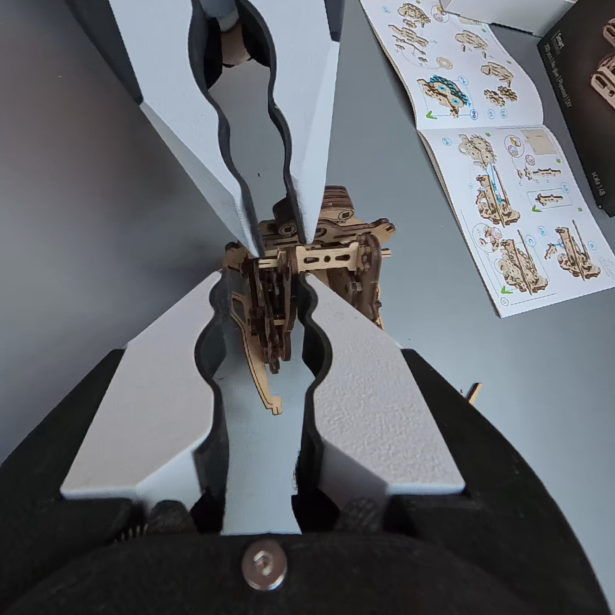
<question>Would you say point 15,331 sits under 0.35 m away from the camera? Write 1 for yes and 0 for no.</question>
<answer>1</answer>
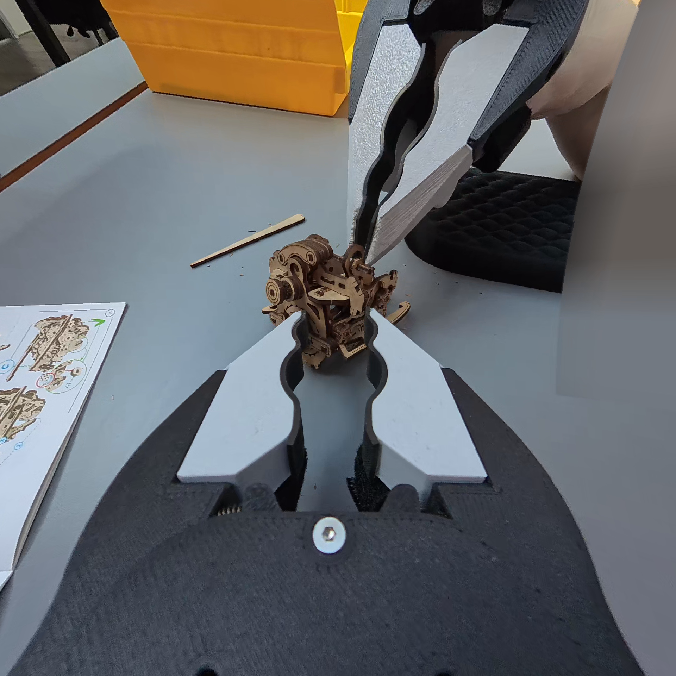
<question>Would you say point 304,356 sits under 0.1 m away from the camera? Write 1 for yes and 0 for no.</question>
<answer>0</answer>
